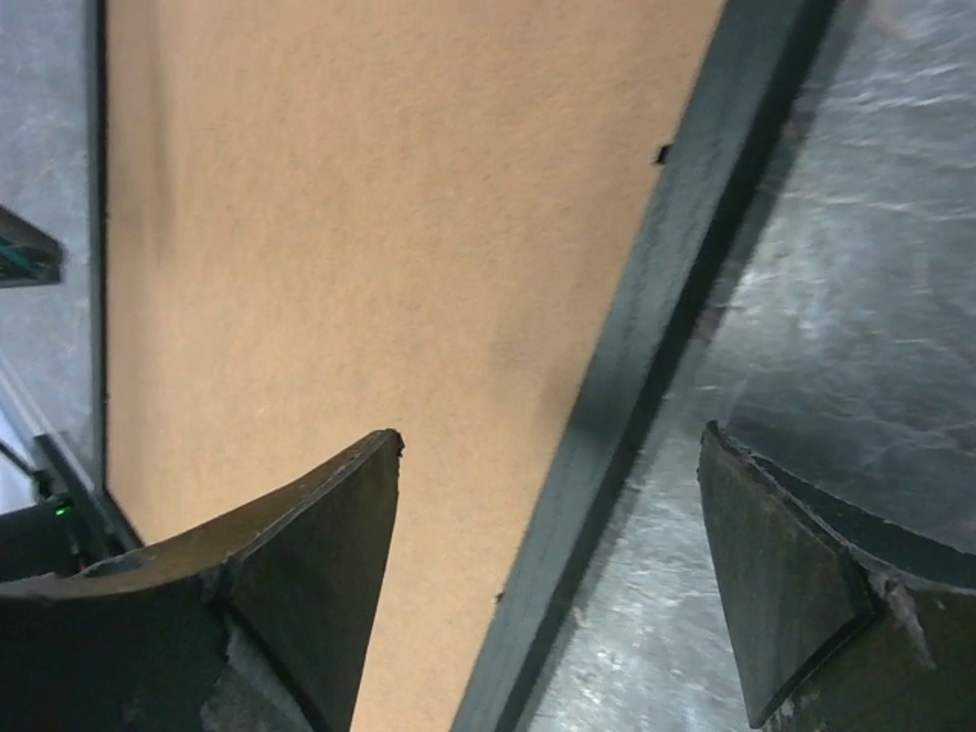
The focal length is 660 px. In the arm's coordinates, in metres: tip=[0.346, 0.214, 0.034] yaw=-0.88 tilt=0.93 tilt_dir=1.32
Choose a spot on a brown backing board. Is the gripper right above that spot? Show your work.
Brown backing board: pixel (385, 174)
Where the gripper would land: (598, 423)
Error right in the image ≈ -0.077 m
Error up in the image ≈ 0.065 m
Image right, in the arm's axes = (cos(yaw), sin(yaw)) = (cos(-0.88), sin(-0.88)) = (0.637, -0.771)
Image up, in the arm's axes = (-sin(yaw), cos(yaw)) = (0.771, 0.637)
Move = error right * image right + error up * image up = -0.077 * (0.637, -0.771) + 0.065 * (0.771, 0.637) = (0.001, 0.101) m
New position = tip + move = (0.346, 0.214) + (0.001, 0.101) = (0.347, 0.315) m
Length of the move = sqrt(0.001^2 + 0.101^2) = 0.101 m
Lined up (within 0.02 m)? 0.101 >= 0.02, so no
